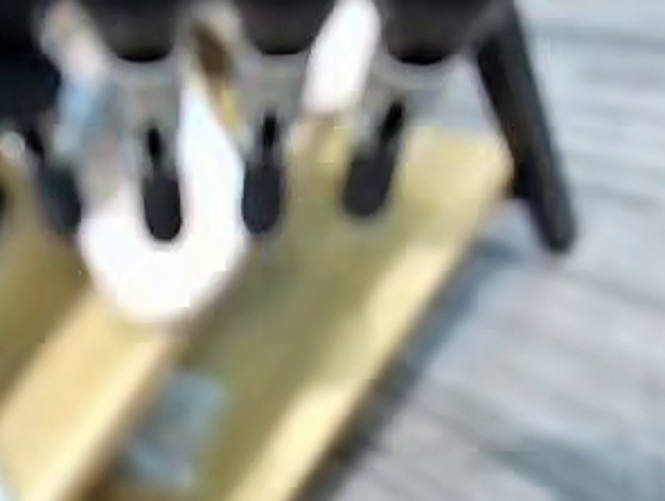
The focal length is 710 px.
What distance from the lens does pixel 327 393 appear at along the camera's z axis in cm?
53.2

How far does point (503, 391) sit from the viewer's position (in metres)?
0.612

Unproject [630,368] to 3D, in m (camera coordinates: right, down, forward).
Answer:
(0.225, 0.093, 0.579)

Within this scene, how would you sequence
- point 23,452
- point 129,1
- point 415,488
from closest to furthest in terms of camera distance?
point 129,1
point 23,452
point 415,488

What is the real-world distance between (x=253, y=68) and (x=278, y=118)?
0.50 inches

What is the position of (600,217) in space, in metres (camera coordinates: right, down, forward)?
(0.224, -0.024, 0.658)

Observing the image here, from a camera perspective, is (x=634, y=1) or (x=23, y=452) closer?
(x=23, y=452)

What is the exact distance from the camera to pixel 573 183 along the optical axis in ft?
2.255

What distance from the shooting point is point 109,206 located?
1.188 feet

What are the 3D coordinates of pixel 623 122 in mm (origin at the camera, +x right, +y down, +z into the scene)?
(252, -108, 698)

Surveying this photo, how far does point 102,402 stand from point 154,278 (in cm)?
7.4

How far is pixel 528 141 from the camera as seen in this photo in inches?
21.09

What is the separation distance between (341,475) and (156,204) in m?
0.536

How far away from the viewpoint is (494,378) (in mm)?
623

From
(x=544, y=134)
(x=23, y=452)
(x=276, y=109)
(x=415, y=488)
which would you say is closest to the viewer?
(x=276, y=109)

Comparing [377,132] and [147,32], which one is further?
[377,132]

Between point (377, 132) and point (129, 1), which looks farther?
point (377, 132)

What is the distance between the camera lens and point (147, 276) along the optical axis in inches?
13.46

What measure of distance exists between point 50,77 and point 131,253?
26.6 cm

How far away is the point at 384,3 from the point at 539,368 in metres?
0.547

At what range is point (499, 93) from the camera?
0.500 meters

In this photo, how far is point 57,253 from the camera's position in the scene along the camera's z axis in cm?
41.5

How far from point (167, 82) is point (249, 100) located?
1.6 cm
